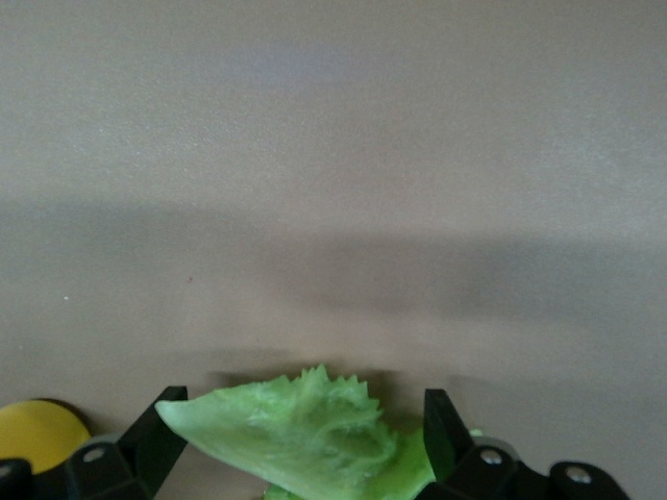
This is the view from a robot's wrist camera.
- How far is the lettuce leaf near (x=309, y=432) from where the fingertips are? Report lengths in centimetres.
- I'd put it at 2.8 centimetres.
